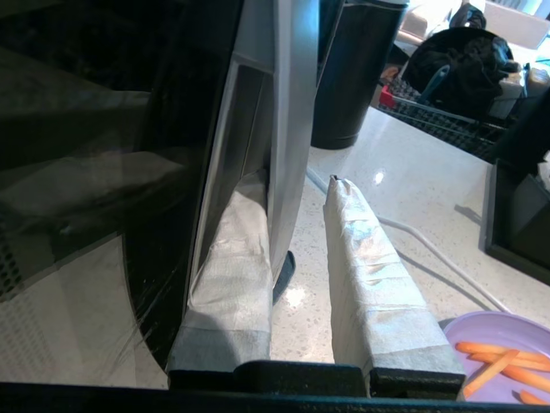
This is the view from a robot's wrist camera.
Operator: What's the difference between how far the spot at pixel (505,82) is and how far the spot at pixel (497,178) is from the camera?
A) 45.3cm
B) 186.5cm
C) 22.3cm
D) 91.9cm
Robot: A)
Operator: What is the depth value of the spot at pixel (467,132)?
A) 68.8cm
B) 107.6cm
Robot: B)
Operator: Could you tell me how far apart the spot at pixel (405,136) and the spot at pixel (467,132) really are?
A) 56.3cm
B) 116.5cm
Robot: A)
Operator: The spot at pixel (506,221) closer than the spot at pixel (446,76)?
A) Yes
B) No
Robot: A)
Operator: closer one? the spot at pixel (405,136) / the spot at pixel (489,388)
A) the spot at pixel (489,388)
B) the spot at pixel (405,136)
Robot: A)
